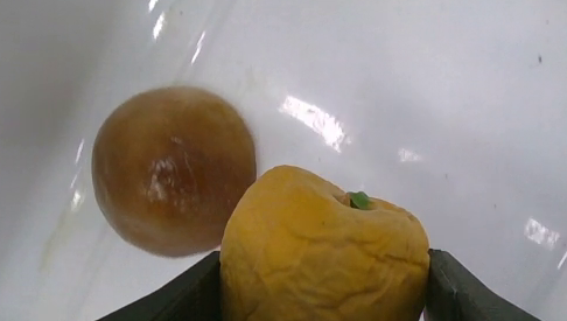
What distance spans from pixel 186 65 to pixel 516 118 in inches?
6.08

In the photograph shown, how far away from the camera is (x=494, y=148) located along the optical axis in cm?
22.4

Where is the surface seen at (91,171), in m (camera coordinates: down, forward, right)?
(0.005, 0.241, -0.085)

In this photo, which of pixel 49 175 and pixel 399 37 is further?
pixel 49 175

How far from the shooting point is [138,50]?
24.8 centimetres

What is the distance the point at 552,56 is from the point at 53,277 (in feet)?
0.860

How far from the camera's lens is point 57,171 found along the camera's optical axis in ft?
0.841

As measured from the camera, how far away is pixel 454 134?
8.92 inches

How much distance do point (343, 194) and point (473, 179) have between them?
11.9 centimetres

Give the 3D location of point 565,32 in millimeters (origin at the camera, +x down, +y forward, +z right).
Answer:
(-58, 217, 127)

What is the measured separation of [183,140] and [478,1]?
0.472ft

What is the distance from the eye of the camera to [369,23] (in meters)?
0.232

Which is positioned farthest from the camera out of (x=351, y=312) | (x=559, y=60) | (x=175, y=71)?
(x=175, y=71)

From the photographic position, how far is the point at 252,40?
0.791ft

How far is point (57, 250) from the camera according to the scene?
26.3cm

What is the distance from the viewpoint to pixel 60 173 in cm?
25.7

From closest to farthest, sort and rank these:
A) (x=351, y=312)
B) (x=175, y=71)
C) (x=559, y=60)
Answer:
(x=351, y=312)
(x=559, y=60)
(x=175, y=71)

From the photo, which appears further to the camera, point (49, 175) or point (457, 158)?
point (49, 175)

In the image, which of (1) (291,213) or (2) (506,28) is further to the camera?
(2) (506,28)

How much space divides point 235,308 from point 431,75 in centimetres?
15.2

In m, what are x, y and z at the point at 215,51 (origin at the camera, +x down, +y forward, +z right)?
(-0.050, 0.244, -0.030)

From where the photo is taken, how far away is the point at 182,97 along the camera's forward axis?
0.231m

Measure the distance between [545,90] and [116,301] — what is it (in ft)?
0.754
